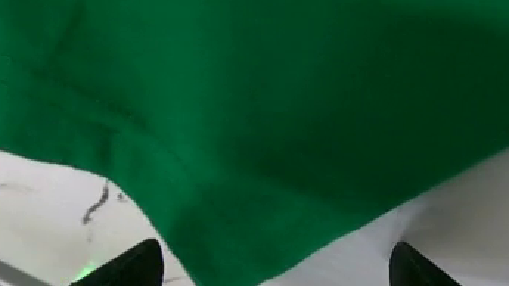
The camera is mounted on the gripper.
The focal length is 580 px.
how much distance between gripper fingers and the green cloth at (x=276, y=28)
I need it in centimeters.
About 5.9 centimetres.
